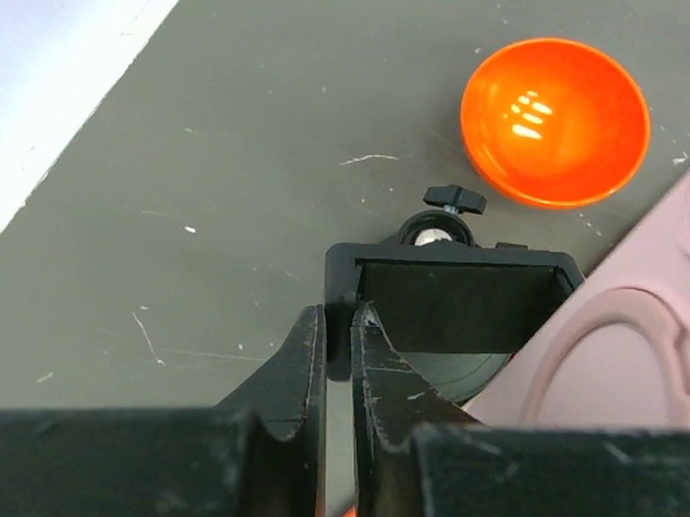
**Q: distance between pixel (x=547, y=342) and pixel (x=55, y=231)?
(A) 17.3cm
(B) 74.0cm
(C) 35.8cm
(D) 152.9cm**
C

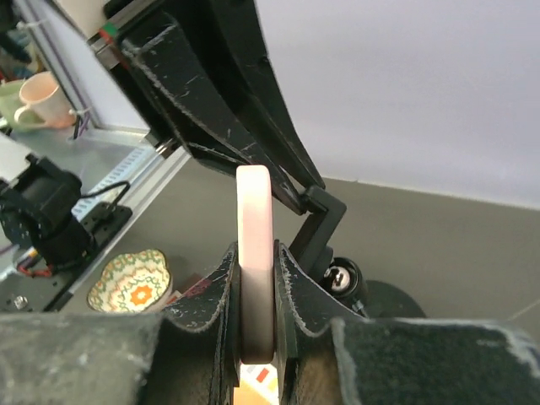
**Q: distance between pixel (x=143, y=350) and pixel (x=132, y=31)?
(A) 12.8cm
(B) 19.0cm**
A

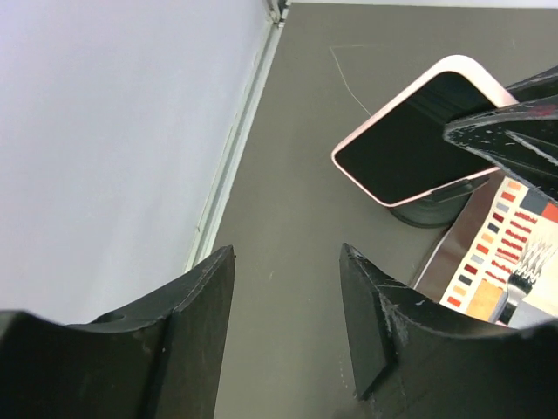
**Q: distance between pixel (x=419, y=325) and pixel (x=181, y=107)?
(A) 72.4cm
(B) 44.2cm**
B

